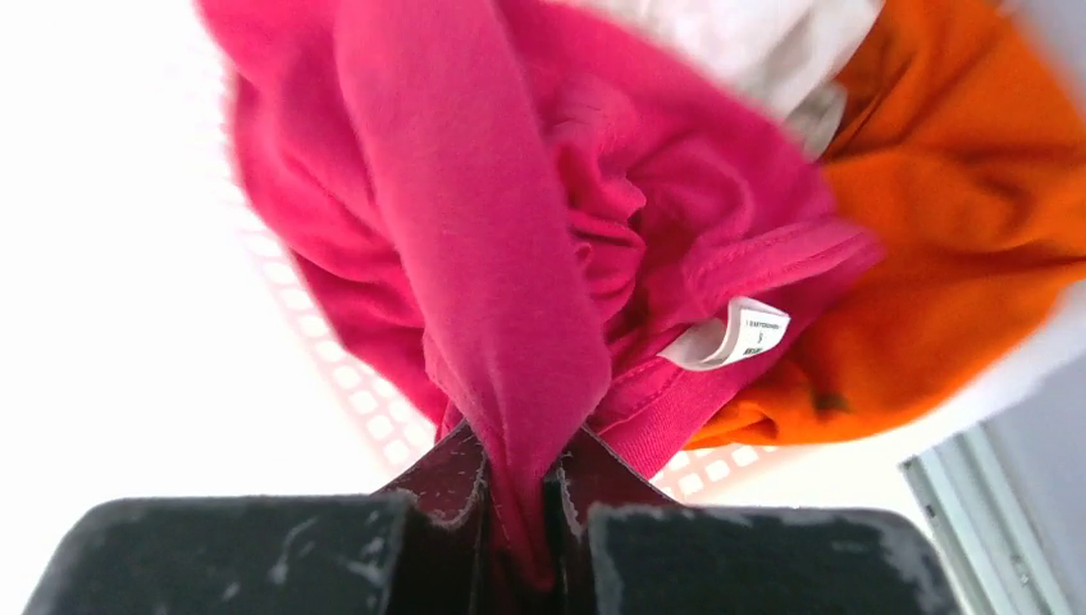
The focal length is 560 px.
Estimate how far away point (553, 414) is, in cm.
10.2
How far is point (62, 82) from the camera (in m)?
0.27
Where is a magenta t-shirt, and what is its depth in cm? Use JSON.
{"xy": [512, 295], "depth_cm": 10.9}
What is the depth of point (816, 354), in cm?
18.4
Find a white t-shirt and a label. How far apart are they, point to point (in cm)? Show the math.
White t-shirt: pixel (743, 39), depth ≈ 17.3 cm
Label: pixel (749, 331), depth ≈ 15.0 cm
Offset across the image ≈ 9.1 cm
Depth offset = 17.3 - 15.0 = 2.3 cm
Distance = √(offset across the image² + depth offset²) = √(9.1² + 2.3²) = 9.4 cm
